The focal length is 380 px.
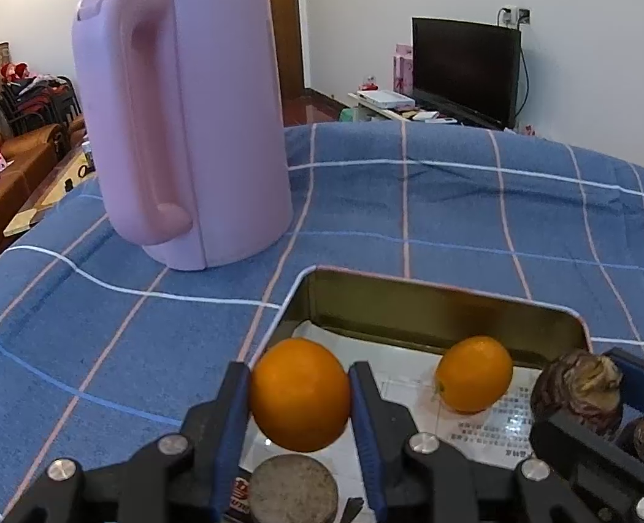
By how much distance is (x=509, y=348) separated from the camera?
0.180 meters

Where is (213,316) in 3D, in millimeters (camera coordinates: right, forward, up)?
(-69, 228, -34)

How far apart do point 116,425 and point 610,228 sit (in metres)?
0.416

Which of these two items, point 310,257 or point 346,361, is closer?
point 346,361

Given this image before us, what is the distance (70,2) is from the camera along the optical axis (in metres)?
2.478

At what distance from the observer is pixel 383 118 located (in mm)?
1928

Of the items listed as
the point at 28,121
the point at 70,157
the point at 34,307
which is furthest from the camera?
the point at 28,121

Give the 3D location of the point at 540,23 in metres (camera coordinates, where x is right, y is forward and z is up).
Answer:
(0.919, 1.128, 0.991)

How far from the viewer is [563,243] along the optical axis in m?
0.277

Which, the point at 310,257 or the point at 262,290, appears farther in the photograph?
the point at 310,257

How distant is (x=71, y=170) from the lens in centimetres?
144.7

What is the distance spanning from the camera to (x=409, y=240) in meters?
0.287

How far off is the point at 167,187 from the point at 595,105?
4.909 ft

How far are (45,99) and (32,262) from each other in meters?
3.632

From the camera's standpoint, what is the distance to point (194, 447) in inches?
2.86

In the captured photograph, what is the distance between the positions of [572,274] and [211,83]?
0.292 metres

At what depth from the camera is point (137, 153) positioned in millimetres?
165

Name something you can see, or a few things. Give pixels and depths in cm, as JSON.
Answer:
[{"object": "orange", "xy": [300, 393], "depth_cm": 10.2}, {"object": "open tin", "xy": [438, 301], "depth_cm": 18.0}, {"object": "pink kettle", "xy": [186, 117], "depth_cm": 20.3}, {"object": "round brown disc", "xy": [294, 494], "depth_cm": 10.9}]
